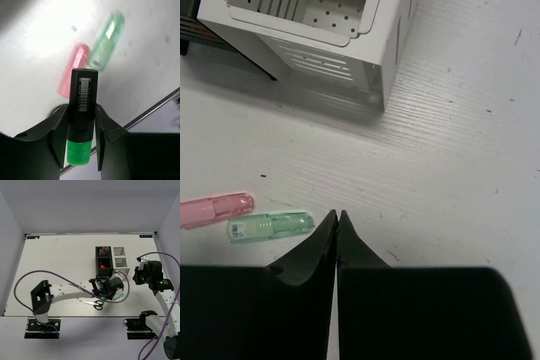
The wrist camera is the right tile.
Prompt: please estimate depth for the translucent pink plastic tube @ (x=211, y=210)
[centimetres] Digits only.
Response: 29

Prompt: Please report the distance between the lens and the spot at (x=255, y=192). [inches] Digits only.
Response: 12

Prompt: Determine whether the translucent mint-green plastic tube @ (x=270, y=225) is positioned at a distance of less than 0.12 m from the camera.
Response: No

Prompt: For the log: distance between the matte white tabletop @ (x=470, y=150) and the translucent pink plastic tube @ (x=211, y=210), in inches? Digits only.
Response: 10

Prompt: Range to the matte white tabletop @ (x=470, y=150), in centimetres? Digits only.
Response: 27

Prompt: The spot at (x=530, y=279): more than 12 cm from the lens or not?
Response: Yes

